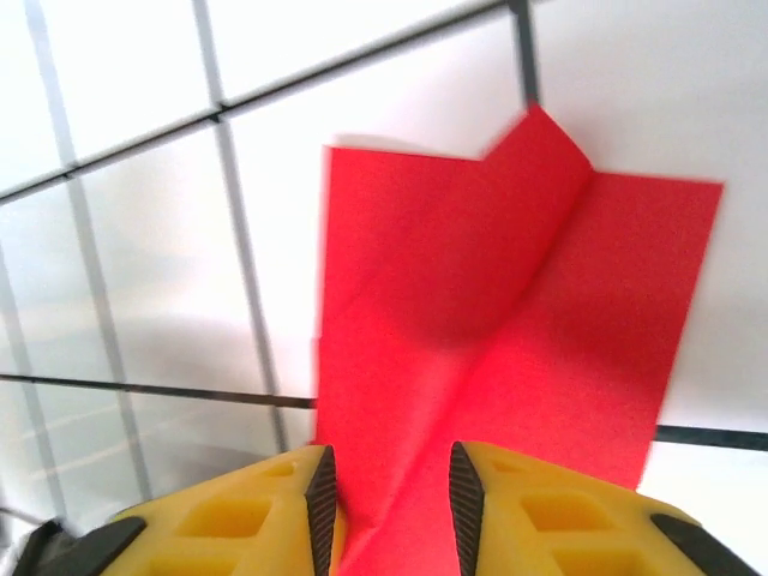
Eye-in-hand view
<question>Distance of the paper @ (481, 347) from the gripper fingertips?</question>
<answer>My estimate: 1.7 in.</answer>
